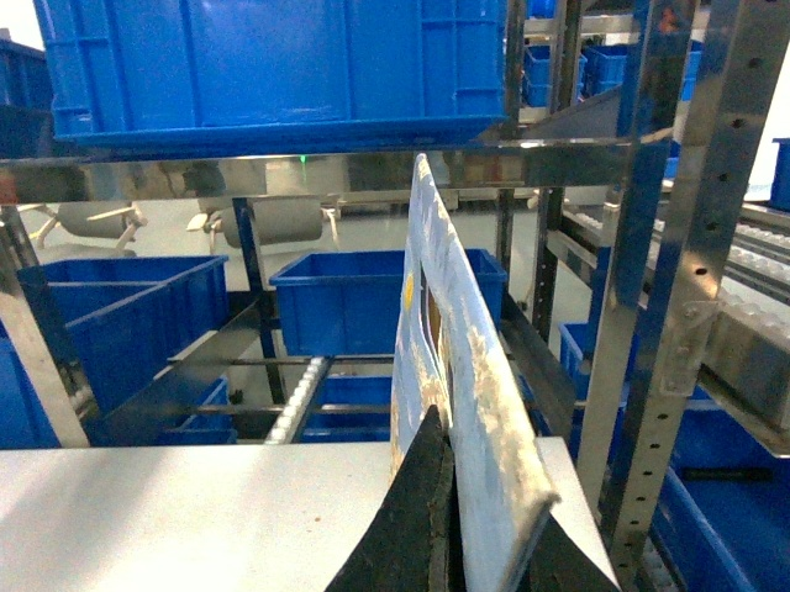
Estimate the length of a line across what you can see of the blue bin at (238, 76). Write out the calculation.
Actual size ≈ 39.6 cm
Opposite edges: (52, 76), (503, 76)
Apparent size = 503 - 52 = 451 px
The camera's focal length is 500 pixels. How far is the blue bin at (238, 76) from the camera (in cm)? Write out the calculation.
Distance = focal length × actual size / apparent size = 500 × 39.6 / 451 = 43.9 cm
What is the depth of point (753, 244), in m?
0.988
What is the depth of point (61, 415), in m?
0.591
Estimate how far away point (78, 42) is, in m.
0.412
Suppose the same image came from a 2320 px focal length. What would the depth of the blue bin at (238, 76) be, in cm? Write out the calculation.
Distance = focal length × actual size / apparent size = 2320 × 39.6 / 451 = 203.7 cm
